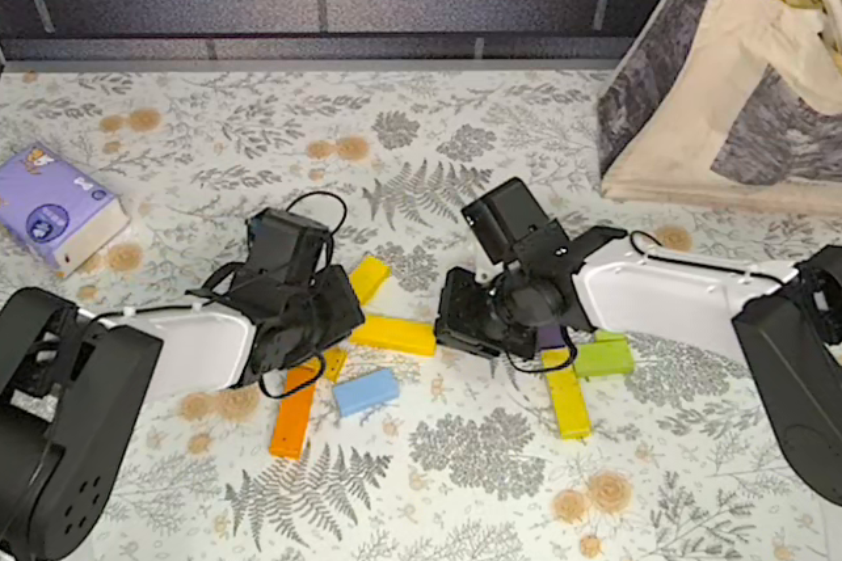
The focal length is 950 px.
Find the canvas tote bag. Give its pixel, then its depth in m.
(796, 46), 0.889 m
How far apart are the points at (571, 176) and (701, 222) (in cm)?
15.5
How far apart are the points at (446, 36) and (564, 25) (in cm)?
15.4
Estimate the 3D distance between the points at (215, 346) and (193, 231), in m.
0.42
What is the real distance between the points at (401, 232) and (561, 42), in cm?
36.8
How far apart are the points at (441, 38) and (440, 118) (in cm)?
12.8
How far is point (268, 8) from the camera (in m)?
1.21
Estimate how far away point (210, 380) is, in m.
0.68
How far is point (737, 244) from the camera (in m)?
1.06
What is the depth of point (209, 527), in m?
0.87
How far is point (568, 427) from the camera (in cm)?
92.4
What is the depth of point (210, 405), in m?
0.94
